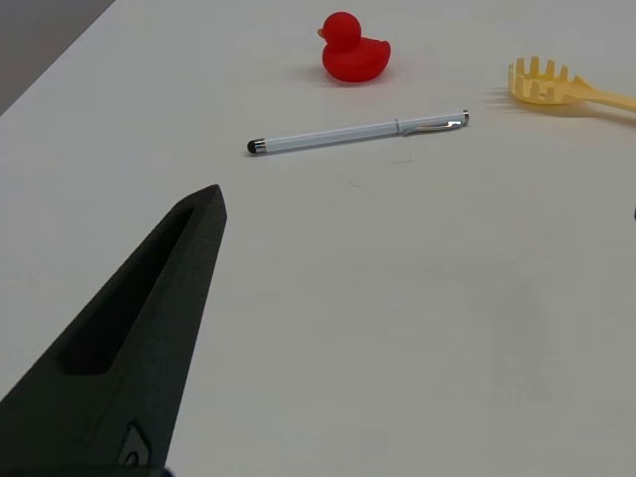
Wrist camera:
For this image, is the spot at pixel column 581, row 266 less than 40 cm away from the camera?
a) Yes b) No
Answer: a
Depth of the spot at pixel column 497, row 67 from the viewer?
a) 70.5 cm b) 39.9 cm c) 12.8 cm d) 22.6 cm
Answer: b
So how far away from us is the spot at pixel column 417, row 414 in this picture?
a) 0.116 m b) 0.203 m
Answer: b
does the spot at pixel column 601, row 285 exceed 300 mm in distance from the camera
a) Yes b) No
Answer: b
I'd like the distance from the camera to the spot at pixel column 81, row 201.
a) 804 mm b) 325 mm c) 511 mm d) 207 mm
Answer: b
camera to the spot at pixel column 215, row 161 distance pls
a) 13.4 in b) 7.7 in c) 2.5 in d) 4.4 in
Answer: a
